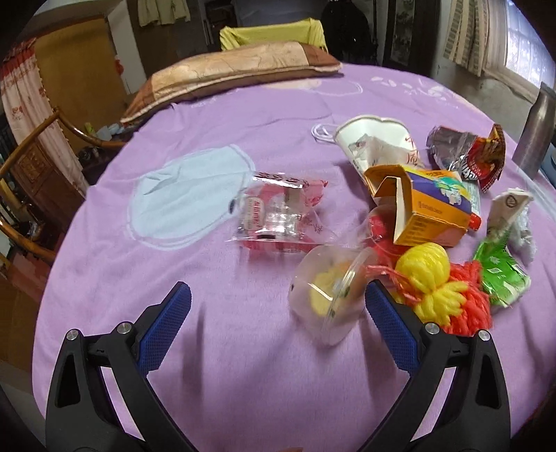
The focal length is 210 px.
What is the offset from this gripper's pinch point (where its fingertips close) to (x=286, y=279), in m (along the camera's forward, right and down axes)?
(0.013, 0.006, 0.004)

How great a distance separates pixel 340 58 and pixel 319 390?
275.5cm

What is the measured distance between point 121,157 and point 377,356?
42.6 cm

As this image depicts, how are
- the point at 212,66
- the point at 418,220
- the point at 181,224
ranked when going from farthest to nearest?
the point at 212,66
the point at 181,224
the point at 418,220

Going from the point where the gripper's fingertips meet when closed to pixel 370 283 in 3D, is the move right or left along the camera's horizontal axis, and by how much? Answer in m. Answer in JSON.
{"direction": "right", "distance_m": 0.049}

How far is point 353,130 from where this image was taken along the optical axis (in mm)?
183

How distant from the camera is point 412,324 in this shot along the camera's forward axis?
0.07 m

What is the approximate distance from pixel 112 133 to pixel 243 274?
2116mm

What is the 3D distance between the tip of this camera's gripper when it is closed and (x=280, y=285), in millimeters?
13

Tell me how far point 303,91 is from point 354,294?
16.82 inches

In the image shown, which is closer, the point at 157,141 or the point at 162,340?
the point at 162,340

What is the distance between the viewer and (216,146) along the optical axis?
10.49 inches

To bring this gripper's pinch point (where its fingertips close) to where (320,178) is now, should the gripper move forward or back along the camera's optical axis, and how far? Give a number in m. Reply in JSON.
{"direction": "forward", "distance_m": 0.074}

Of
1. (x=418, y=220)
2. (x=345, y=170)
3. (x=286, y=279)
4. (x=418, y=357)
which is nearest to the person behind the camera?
(x=418, y=357)

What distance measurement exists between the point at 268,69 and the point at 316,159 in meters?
0.38

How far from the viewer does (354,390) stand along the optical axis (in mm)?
91

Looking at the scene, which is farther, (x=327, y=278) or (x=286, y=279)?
(x=286, y=279)

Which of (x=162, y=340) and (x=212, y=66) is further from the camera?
(x=212, y=66)

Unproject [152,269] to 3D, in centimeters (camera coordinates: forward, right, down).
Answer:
(15.4, -10.6, 4.0)

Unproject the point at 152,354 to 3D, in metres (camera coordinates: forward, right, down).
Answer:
(0.061, -0.049, 0.051)

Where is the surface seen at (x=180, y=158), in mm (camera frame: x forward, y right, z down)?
(258, -132, -87)

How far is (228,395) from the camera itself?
9.5cm

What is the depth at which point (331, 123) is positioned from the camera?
0.28 metres

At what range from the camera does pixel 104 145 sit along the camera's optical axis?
61.7cm

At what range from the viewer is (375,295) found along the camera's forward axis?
0.10m

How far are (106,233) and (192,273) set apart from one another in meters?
0.13

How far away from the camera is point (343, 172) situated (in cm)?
20.8
